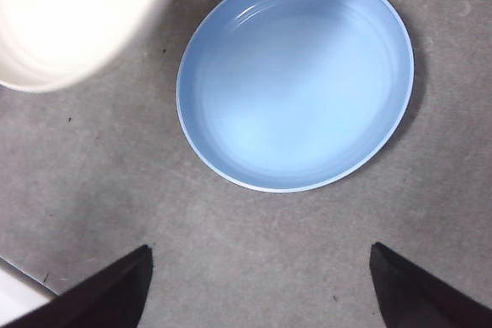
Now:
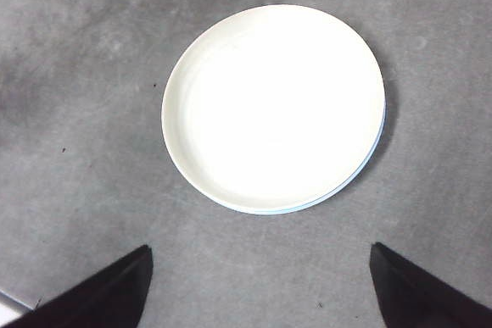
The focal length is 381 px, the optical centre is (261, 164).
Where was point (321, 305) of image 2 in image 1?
[335, 298]
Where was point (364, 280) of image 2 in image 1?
hidden
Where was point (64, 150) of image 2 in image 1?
[70, 119]
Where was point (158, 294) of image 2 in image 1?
[165, 276]
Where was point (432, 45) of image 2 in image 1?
[477, 11]
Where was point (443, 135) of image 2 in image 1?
[483, 117]
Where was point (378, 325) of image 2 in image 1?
hidden
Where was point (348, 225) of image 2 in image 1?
[369, 215]
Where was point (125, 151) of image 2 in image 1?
[133, 123]
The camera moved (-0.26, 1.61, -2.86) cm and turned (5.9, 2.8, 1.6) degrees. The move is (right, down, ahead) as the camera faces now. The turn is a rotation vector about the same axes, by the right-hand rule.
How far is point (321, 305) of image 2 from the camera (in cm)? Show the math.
Same point in image 1: (335, 298)
Lens distortion: small
Corrected for the turn = (335, 298) rotated by (-5.9, -2.8, -1.6) degrees = (323, 341)
Disparity in y = 341 - 305 = 36 px
Pixels from centre = 341 - 164 = 177 px
Depth = (focal length × move down - pixels from centre × move ahead) / disparity = (381 × 1.61 - 177 × (-2.86)) / 36 = (613.41 - (-506.22)) / 36 = 1119.63 / 36 = 31.1 cm
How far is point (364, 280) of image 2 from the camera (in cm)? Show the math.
Same point in image 1: hidden, so can't triangulate
Depth by eye ≈ 31.0 cm
